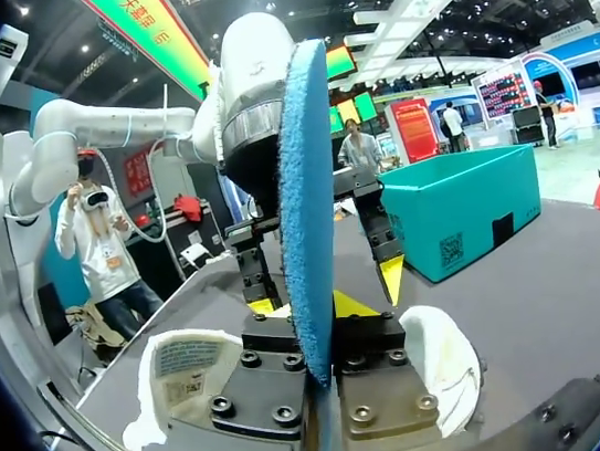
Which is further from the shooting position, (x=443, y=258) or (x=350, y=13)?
(x=350, y=13)

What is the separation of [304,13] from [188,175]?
5.378 metres

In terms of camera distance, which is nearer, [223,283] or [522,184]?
[522,184]

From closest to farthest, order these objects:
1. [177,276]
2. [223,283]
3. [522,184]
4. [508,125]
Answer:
1. [522,184]
2. [223,283]
3. [177,276]
4. [508,125]

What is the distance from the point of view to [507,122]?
12.828ft

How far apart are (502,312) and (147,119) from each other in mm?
766

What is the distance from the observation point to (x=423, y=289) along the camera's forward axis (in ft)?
0.949

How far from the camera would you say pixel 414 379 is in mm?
57

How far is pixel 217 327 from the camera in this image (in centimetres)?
39.0

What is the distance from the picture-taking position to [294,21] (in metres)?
4.817

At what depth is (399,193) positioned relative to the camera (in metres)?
0.316

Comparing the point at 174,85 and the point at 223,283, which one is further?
the point at 174,85

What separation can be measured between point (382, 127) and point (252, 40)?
8415 mm

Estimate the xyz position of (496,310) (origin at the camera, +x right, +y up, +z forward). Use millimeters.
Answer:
(213, -100, 179)

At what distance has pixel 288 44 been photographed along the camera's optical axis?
0.205 m

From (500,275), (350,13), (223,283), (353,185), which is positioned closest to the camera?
(353,185)

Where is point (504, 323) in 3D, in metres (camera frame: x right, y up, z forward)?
(0.204, -0.107, 0.155)

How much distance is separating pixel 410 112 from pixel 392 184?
767.3cm

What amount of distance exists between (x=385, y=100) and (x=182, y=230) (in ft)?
26.332

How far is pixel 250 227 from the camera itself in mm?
197

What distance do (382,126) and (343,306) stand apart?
8575 mm

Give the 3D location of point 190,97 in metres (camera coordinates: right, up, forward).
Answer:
(-3.538, 3.884, 5.988)

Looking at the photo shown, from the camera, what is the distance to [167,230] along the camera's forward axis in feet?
6.038
